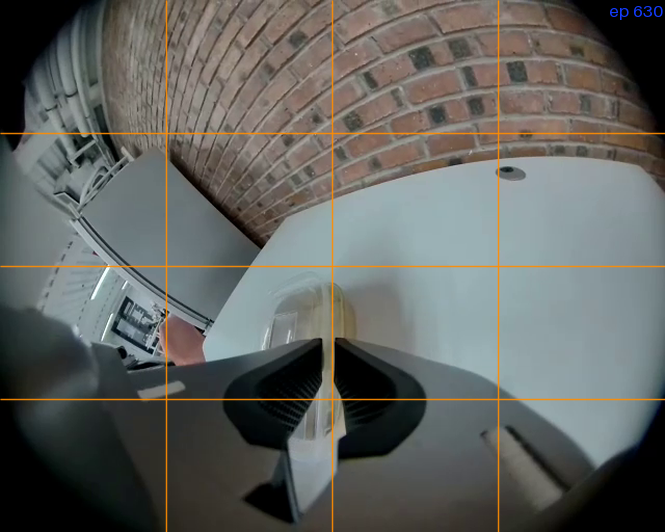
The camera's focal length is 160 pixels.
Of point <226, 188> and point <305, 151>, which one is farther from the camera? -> point <226, 188>
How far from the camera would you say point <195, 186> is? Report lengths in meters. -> 0.731 meters
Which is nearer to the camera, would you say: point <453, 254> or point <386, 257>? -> point <453, 254>
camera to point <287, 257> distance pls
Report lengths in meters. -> 0.424 meters
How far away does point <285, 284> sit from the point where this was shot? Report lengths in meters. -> 0.348 meters
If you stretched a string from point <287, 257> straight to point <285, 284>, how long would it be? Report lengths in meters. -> 0.101 meters
